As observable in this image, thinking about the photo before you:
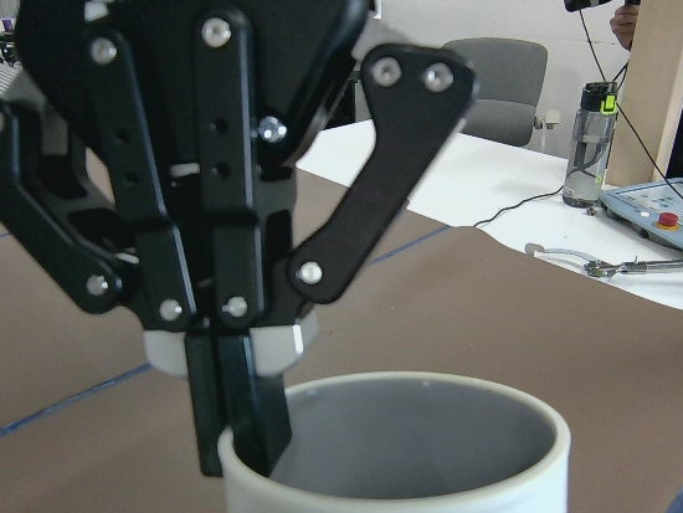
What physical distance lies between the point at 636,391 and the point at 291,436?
0.445 metres

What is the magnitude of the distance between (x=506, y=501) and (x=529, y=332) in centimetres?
49.4

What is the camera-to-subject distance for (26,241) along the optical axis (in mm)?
146

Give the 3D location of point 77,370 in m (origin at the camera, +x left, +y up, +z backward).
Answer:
(0.242, -0.105, -0.534)

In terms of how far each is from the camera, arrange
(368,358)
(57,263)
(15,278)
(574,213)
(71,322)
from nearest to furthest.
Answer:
1. (57,263)
2. (368,358)
3. (71,322)
4. (15,278)
5. (574,213)

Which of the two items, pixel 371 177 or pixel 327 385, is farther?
pixel 327 385

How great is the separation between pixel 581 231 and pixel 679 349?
503mm

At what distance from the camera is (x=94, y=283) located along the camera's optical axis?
0.145m

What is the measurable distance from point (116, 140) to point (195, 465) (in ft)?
1.160

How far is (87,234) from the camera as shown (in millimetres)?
151

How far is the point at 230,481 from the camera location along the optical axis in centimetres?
12.1

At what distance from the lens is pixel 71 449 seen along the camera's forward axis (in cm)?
44.8

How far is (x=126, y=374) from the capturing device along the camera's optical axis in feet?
1.741

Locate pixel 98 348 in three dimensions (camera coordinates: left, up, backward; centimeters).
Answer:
(23.6, -8.9, -56.5)

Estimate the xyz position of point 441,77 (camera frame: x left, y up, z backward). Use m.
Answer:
(-0.020, 0.037, -0.117)

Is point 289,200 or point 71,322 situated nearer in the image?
point 289,200

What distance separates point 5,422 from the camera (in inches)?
18.70

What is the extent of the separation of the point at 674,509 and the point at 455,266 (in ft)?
1.192

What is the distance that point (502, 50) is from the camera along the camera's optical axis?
2.306 m

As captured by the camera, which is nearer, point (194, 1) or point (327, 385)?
point (194, 1)

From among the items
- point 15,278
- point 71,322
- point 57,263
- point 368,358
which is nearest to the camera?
point 57,263

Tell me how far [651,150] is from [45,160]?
1.226 meters

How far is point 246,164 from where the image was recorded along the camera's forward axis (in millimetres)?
128
